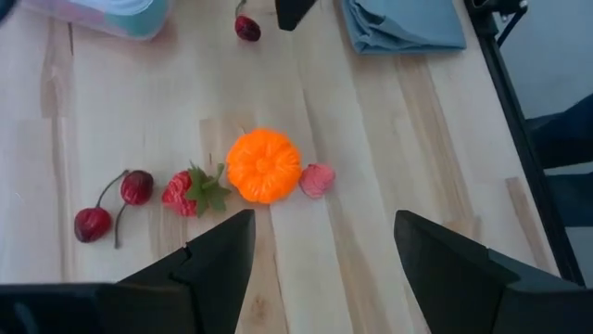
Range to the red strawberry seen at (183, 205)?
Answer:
19.7 centimetres
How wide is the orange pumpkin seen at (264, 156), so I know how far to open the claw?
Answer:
4.8 centimetres
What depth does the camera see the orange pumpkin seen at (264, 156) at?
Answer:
19.9 centimetres
